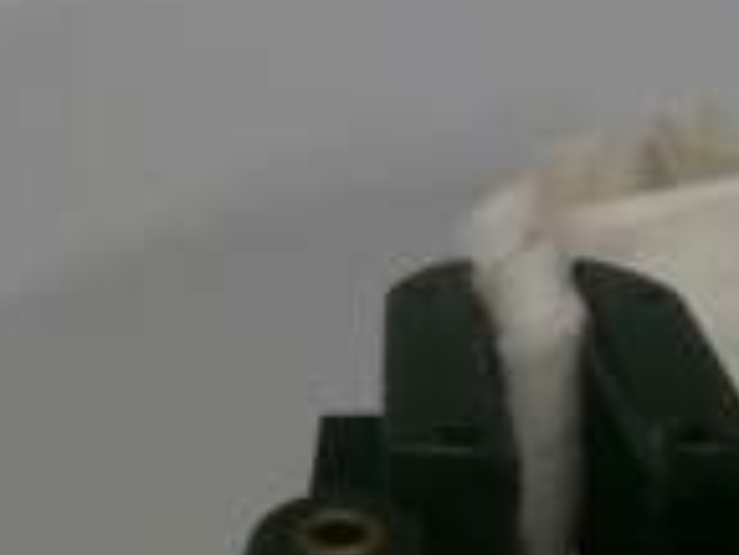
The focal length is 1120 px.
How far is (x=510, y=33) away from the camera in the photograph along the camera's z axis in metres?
0.26

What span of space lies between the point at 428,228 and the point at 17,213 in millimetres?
80

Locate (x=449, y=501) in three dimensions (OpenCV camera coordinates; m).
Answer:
(0.006, 0.016, 0.079)

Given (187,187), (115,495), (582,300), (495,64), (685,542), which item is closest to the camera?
(685,542)

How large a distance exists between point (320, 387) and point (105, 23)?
96mm

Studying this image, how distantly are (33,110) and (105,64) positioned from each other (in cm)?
1.9

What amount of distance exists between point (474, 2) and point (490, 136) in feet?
0.14

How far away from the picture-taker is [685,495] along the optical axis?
76 millimetres

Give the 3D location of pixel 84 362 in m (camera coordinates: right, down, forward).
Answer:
(-0.050, 0.015, 0.200)

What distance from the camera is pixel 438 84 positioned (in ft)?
0.82

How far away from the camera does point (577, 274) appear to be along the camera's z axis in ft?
0.37

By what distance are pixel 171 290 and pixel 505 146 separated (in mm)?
81

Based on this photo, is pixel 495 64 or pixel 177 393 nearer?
pixel 177 393

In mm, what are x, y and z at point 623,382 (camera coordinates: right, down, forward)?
(20, 8, 88)

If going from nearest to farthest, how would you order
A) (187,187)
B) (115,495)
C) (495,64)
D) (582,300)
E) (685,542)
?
(685,542)
(582,300)
(115,495)
(187,187)
(495,64)

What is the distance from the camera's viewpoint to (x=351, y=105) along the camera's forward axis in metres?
0.24

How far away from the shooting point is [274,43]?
248mm

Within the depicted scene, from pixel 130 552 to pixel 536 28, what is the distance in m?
0.15

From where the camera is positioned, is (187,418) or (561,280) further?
(187,418)

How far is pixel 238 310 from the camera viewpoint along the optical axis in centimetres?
21.1

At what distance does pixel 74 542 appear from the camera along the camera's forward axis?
0.18 meters

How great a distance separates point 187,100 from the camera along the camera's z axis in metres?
0.23
